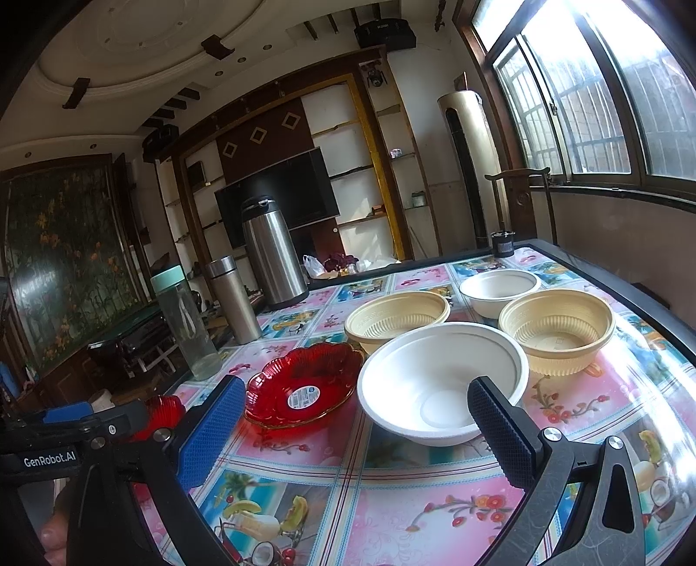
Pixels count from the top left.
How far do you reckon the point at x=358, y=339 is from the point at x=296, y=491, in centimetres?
18.8 cm
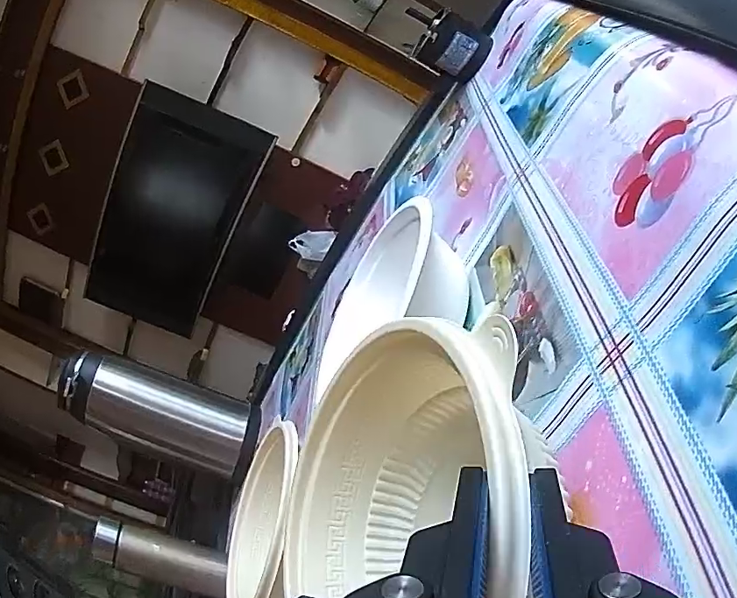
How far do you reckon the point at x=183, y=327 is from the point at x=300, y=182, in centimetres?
105.5 cm
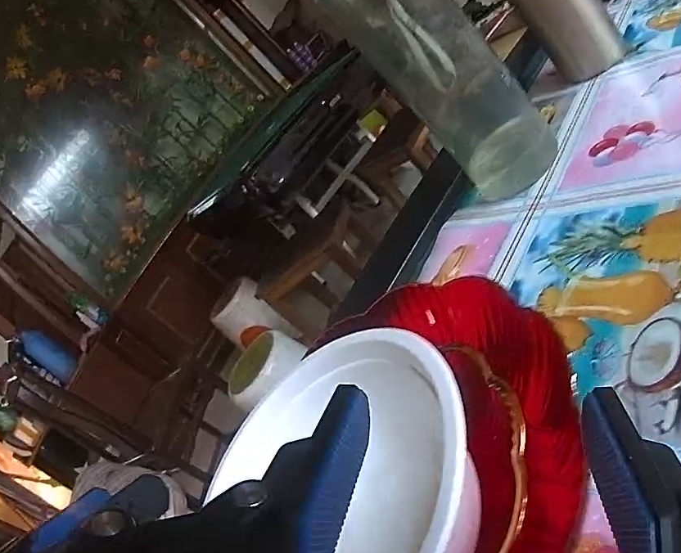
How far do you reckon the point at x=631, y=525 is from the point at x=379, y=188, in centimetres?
169.9 cm
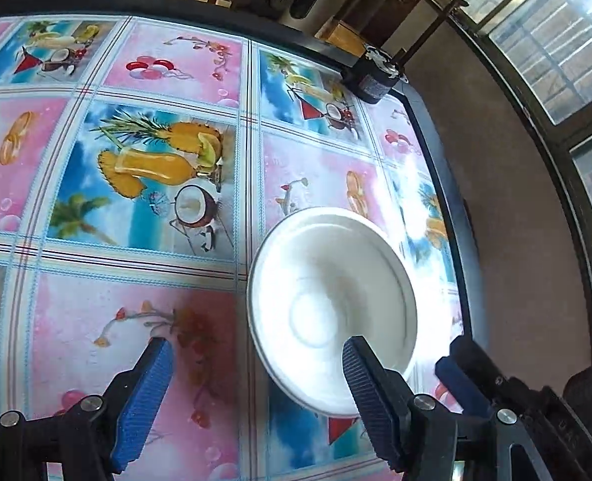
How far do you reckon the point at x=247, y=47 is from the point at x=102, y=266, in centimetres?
29.5 cm
